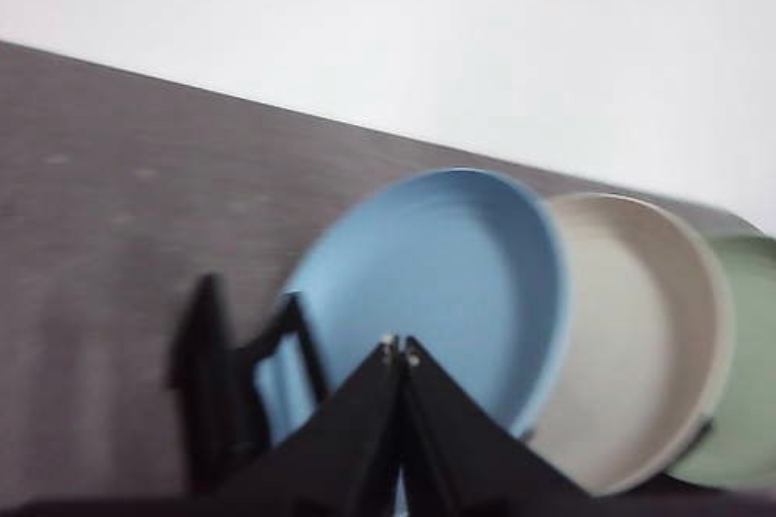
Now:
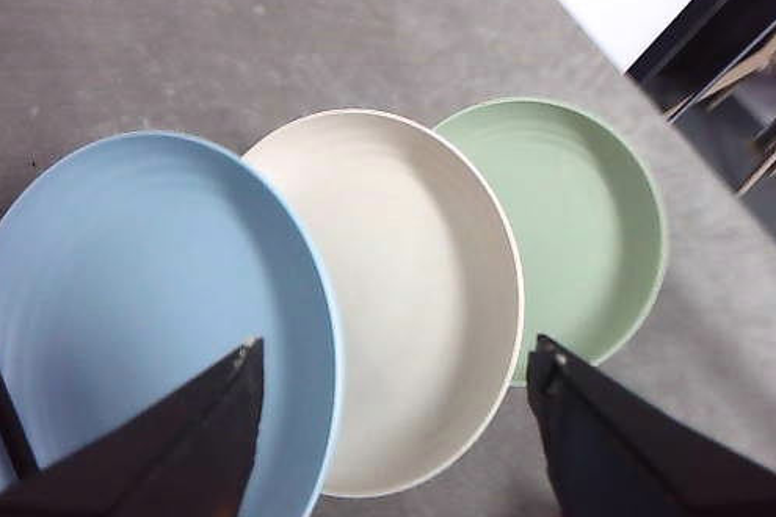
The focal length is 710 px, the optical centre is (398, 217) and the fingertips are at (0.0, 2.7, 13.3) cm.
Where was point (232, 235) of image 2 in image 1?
[493, 263]
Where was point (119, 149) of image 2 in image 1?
[423, 183]
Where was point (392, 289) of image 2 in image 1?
[607, 346]
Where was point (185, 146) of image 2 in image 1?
[474, 181]
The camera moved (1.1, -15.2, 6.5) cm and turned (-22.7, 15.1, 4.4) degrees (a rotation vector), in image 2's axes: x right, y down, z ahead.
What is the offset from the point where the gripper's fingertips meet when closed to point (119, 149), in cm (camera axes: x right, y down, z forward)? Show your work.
In image 1: (423, 183)
Lens distortion: small
With the camera's turn undone = (423, 183) rotated by (22.7, -15.1, -4.4) degrees = (208, -122)
Shift in y = -122 − 149 = -271 px
Pixels from centre = -122 − 217 = -339 px
Depth = (focal length × move down − pixels from centre × move ahead) ÷ shift = (710 × (-15.2) − (-339) × 6.5) ÷ (-271) = (-10792 − (-2203.5)) ÷ (-271) = -8588.5 ÷ (-271) = 31.7 cm
Right of the camera = (x − centre x) × depth ÷ focal length = (119 − 398) × 31.7 ÷ 710 = -12.5 cm
Down from the camera = (y − centre y) × depth ÷ focal length = (149 − 217) × 31.7 ÷ 710 = -3.0 cm
From the fingertips = (right, down, depth) − fingertips = (-12.5, -3.0, 31.7) − (0.0, 2.7, 13.3) = (-12.5, -5.7, 18.4) cm
If I closed now, would that point be between the fingertips? no
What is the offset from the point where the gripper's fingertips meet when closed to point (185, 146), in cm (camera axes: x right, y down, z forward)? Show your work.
In image 1: (474, 181)
Lens distortion: small
With the camera's turn undone = (474, 181) rotated by (22.7, -15.1, -4.4) degrees = (266, -125)
Shift in y = -125 − 146 = -271 px
Pixels from centre = -125 − 217 = -342 px
Depth = (focal length × move down − pixels from centre × move ahead) ÷ shift = (710 × (-15.2) − (-342) × 6.5) ÷ (-271) = (-10792 − (-2223)) ÷ (-271) = -8569 ÷ (-271) = 31.6 cm
Right of the camera = (x − centre x) × depth ÷ focal length = (185 − 398) × 31.6 ÷ 710 = -9.5 cm
Down from the camera = (y − centre y) × depth ÷ focal length = (146 − 217) × 31.6 ÷ 710 = -3.2 cm
From the fingertips = (right, down, depth) − fingertips = (-9.5, -3.2, 31.6) − (0.0, 2.7, 13.3) = (-9.5, -5.9, 18.3) cm
If I closed now, would that point be between the fingertips? no
